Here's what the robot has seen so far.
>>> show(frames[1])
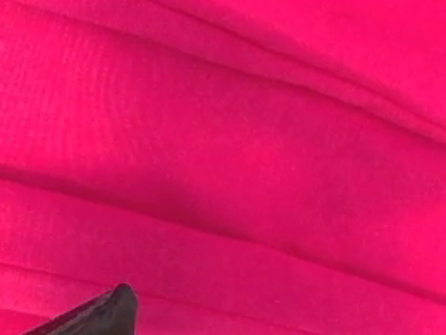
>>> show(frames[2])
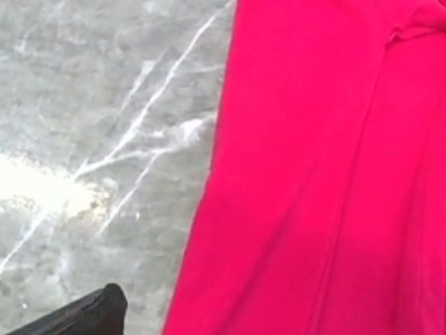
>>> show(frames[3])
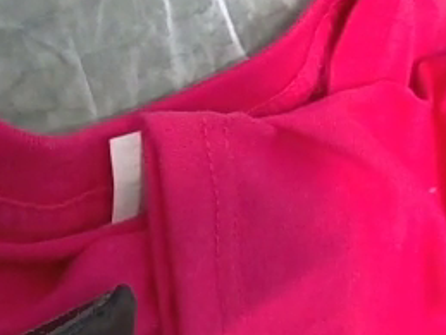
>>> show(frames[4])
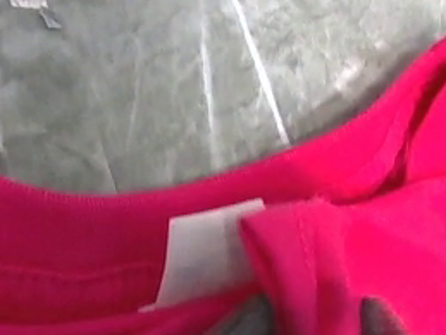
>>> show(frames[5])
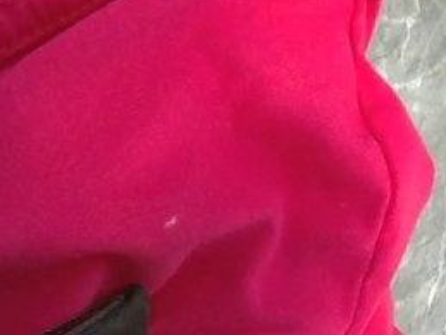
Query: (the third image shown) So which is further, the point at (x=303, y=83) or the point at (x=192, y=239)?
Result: The point at (x=303, y=83)
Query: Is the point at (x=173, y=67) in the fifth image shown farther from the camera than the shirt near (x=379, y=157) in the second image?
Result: No
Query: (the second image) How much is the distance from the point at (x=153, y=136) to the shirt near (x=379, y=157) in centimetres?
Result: Approximately 14 cm
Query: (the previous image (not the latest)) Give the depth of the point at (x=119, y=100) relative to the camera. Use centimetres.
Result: Approximately 16 cm
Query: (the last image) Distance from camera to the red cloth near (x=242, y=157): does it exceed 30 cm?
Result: No
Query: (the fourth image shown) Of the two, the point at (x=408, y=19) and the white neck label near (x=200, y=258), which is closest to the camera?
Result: The white neck label near (x=200, y=258)
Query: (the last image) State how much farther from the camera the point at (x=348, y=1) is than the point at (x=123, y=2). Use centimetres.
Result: Approximately 3 cm
